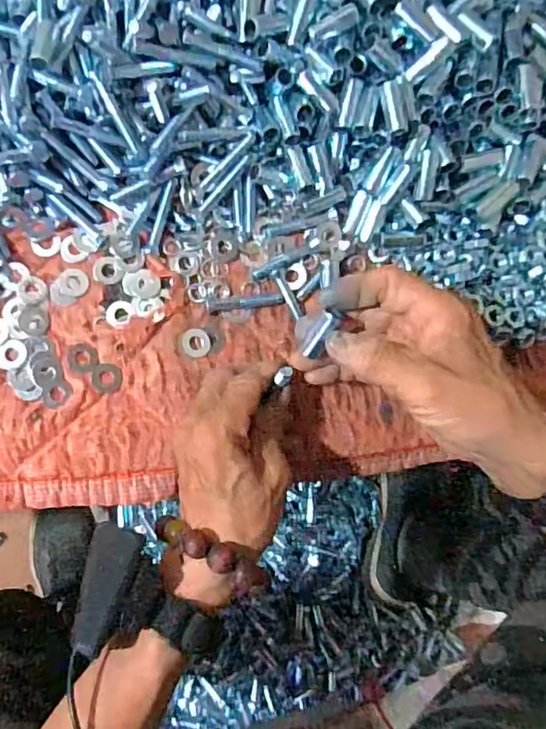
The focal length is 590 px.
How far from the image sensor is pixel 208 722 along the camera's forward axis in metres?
0.76

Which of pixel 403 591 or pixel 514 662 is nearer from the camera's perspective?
pixel 514 662

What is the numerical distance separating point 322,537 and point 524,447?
514 millimetres

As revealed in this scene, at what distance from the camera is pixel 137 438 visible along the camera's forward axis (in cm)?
40.5

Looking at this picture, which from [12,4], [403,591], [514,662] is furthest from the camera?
[403,591]

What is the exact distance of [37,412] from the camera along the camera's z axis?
0.40m

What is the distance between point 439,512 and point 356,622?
0.766ft

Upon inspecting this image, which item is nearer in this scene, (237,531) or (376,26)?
(237,531)

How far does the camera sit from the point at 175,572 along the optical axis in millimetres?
346

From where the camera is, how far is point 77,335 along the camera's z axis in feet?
1.34

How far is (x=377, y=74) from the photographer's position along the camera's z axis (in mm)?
422

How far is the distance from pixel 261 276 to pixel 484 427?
7.37 inches

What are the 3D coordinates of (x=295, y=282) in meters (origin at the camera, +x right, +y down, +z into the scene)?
(0.014, -0.061, 0.449)

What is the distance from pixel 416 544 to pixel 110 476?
0.49 metres

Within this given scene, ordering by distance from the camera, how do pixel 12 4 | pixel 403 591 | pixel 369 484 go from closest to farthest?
pixel 12 4 → pixel 403 591 → pixel 369 484

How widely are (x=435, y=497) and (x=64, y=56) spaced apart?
60.7 centimetres

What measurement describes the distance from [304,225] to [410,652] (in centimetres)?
67.6

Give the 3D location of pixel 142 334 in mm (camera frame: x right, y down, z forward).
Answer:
(-94, -21, 411)

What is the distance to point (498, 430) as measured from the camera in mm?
340

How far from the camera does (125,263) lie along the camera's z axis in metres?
0.42

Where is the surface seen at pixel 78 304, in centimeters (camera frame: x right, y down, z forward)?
(-14.1, -4.3, 41.2)

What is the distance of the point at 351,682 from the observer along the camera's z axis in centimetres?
82.0

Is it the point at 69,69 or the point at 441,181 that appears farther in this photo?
the point at 441,181
